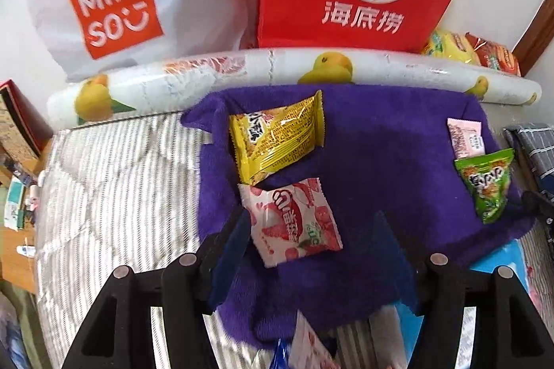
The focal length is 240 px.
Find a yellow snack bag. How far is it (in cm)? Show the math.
Pixel: (269, 139)
Edges: (273, 108), (289, 164)
Apparent size = √((289 − 273)² + (164 − 108)²) = 58 px
True size ≈ 4.8 cm
Distance from the camera = focal length × true size ÷ apparent size = 240 × 4.8 ÷ 58 = 19.9 cm
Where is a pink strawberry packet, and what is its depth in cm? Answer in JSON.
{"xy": [294, 224], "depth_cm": 17.7}
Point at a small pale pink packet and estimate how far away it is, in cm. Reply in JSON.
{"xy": [468, 144], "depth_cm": 26.5}
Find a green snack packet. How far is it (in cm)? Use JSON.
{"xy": [485, 174], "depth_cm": 21.9}
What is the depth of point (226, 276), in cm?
7.6
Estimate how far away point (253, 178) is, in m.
0.189
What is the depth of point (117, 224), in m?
0.162
